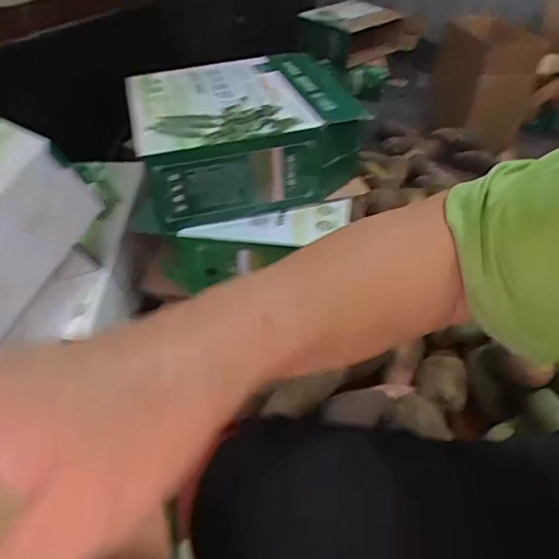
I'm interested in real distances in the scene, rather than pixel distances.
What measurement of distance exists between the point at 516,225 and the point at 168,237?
59.0cm

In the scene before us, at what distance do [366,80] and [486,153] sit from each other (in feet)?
2.033

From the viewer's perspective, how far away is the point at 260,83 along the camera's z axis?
819 mm

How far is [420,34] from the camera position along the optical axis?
205.5 cm

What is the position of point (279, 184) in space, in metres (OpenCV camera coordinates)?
(-0.001, -0.152, 0.738)

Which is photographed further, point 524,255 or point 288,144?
point 288,144

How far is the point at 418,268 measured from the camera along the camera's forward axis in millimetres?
252

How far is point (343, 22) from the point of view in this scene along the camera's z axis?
1.814m

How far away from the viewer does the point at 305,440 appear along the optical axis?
0.270 metres

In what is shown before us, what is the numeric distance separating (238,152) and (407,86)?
5.526ft

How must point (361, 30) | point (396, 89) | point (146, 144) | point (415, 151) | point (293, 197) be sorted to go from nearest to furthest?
point (146, 144), point (293, 197), point (415, 151), point (361, 30), point (396, 89)

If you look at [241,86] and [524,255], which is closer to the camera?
[524,255]

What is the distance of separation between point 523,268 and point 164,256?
0.624m

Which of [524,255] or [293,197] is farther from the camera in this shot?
[293,197]

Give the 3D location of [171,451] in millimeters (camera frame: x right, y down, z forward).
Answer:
(-33, 52, 140)

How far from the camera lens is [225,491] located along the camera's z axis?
0.853ft

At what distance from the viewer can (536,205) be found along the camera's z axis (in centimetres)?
22.3

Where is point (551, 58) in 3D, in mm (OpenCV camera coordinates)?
(882, -716, 1493)

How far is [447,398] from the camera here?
29.33 inches

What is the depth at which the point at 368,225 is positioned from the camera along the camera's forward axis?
0.864 ft

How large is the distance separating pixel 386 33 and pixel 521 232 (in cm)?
199.6

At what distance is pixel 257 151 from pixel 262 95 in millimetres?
163

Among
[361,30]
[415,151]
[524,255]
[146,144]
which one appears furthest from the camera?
[361,30]
